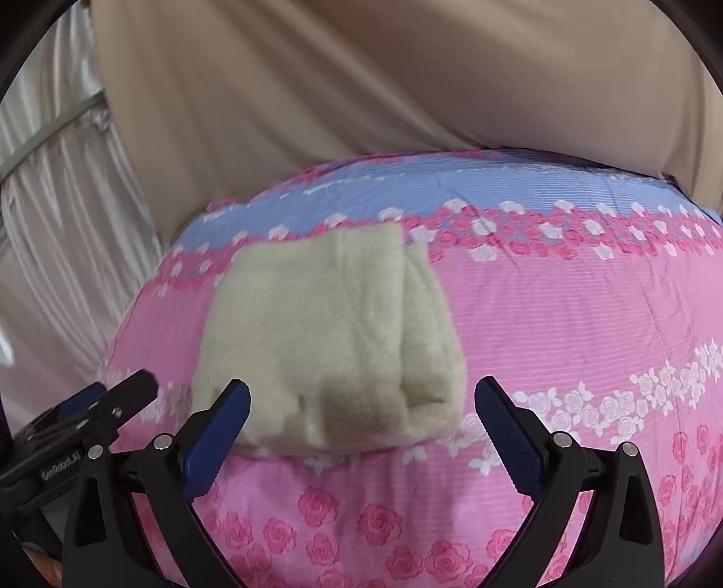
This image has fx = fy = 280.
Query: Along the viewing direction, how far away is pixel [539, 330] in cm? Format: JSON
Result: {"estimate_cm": 25.6}
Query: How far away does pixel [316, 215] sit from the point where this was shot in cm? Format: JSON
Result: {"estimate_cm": 45.9}
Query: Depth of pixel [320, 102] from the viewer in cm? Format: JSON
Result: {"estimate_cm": 44.8}
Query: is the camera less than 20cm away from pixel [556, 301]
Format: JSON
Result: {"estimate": false}
